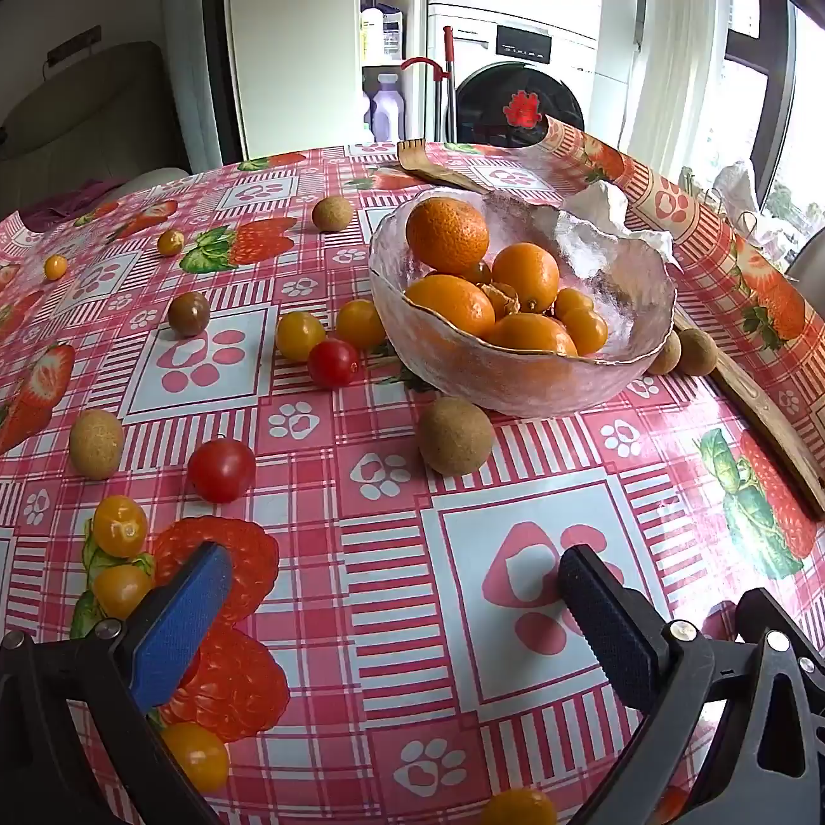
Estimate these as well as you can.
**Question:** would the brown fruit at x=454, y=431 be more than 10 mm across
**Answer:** yes

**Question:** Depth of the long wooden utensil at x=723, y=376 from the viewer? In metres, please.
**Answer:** 0.156 m

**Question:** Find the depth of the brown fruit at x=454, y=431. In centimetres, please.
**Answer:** 11.7 cm

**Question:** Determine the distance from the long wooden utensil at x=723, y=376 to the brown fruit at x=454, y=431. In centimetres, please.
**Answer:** 16.9 cm

